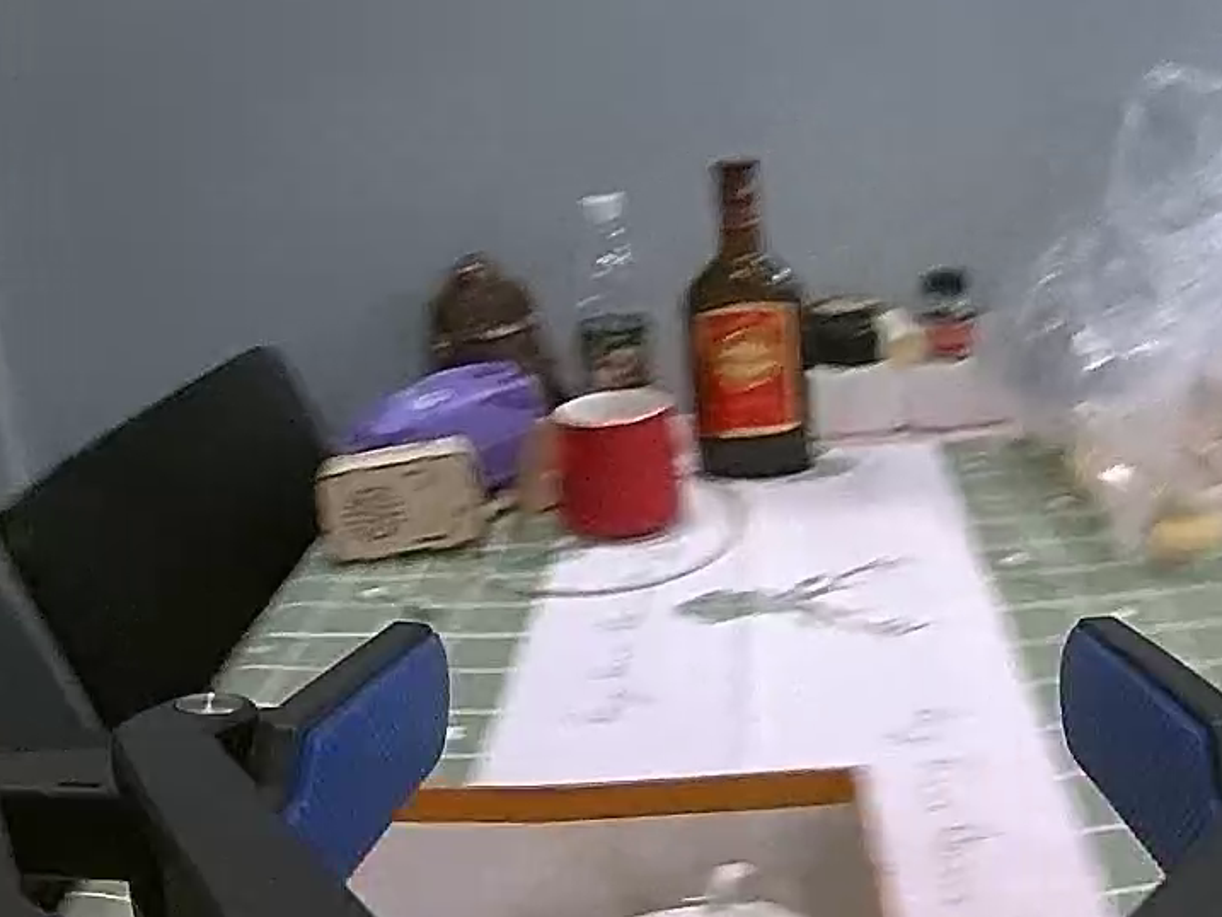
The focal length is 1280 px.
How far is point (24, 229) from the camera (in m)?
1.144
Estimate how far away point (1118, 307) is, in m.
0.913
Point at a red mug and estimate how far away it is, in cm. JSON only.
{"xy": [619, 490], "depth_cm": 90.2}
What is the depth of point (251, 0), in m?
1.097
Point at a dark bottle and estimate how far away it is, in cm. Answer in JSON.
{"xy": [742, 304], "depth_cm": 99.0}
